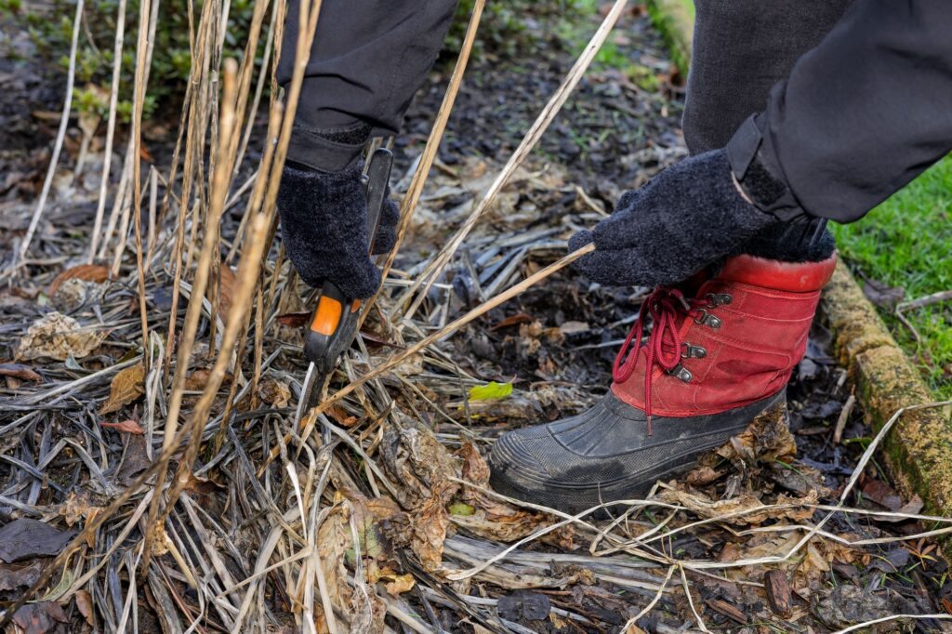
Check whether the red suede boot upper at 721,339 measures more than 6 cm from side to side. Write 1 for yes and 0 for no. 1
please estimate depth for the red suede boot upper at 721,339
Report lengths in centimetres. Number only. 103.1
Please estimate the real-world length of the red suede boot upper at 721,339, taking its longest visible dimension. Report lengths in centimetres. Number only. 20.7
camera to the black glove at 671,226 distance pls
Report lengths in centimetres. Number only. 90.9
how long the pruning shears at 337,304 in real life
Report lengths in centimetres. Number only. 22.5
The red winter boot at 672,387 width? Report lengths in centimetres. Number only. 12.0
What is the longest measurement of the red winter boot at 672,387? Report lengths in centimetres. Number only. 33.2
